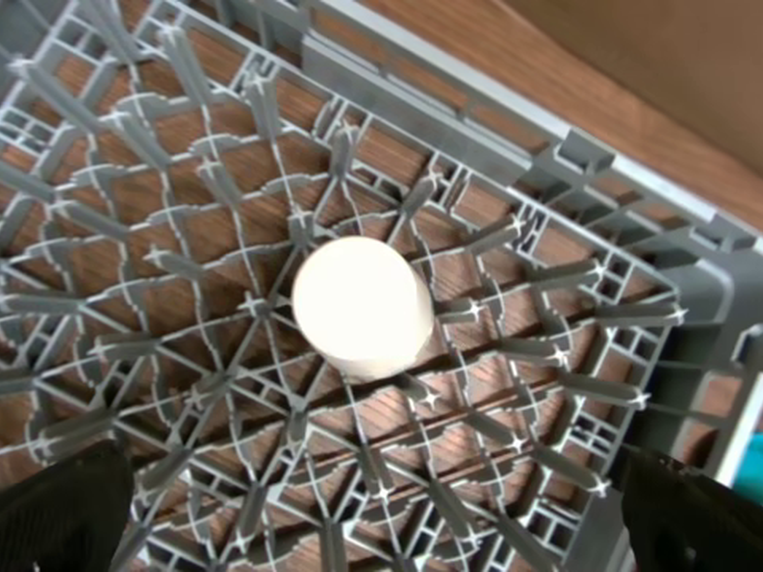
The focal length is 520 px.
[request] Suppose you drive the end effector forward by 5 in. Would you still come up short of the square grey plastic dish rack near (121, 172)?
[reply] Yes
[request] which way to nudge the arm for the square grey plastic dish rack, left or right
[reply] Left
